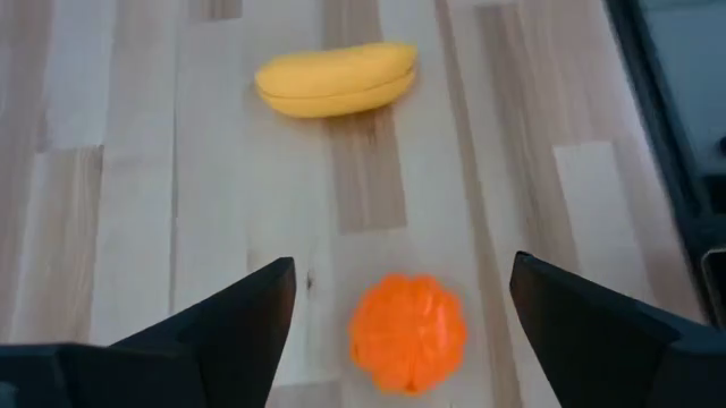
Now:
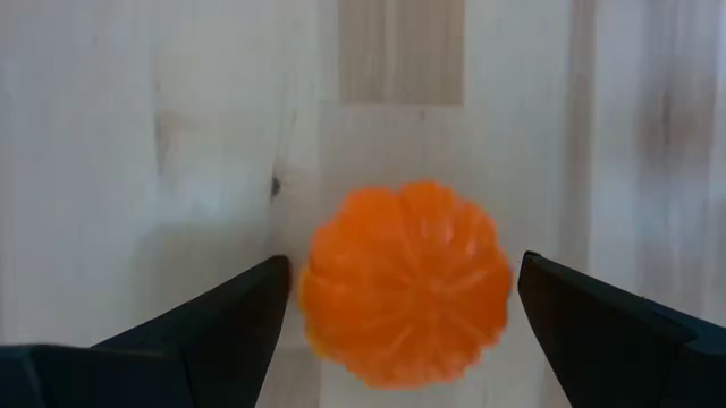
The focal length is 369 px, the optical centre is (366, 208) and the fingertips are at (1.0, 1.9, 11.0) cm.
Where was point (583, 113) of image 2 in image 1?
[481, 219]
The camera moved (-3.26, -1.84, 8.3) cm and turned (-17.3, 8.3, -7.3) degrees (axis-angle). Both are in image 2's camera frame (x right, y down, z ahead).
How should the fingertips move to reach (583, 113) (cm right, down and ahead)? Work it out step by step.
In image 1: (481, 219)
Lens distortion: small
Corrected for the turn = (481, 219) rotated by (17.3, -8.3, 7.3) degrees = (432, 118)
Parallax in x = 432 − 583 = -151 px
Pixels from centre = 432 − 366 = 66 px
Depth = (focal length × move right − pixels from centre × move ahead) ÷ parallax = (369 × (-3.26) − 66 × 8.3) ÷ (-151) = (-1202.94 − 547.8) ÷ (-151) = -1750.74 ÷ (-151) = 11.6 cm
Right of the camera = (x − centre x) × depth ÷ focal length = (583 − 366) × 11.6 ÷ 369 = 6.8 cm
Down from the camera = (y − centre y) × depth ÷ focal length = (113 − 208) × 11.6 ÷ 369 = -3.0 cm
From the fingertips = (right, down, depth) − fingertips = (6.8, -3.0, 11.6) − (1.0, 1.9, 11.0) = (5.8, -4.9, 0.6) cm
Would the fingertips close on that exact spot? no
